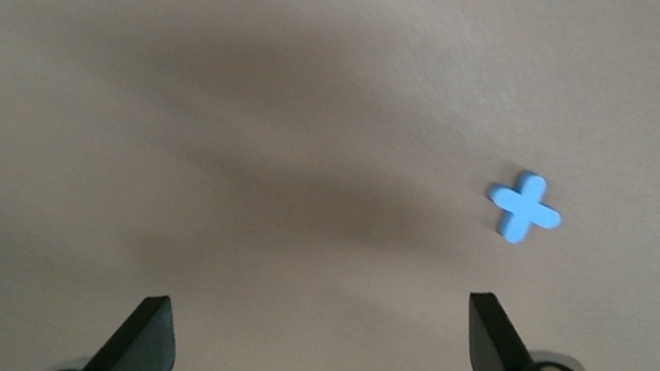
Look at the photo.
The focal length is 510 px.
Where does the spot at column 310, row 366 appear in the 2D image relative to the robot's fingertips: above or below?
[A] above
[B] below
B
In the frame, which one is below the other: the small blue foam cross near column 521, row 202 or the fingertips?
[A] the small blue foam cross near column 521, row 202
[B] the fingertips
B
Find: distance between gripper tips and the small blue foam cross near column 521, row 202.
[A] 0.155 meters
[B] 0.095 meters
B
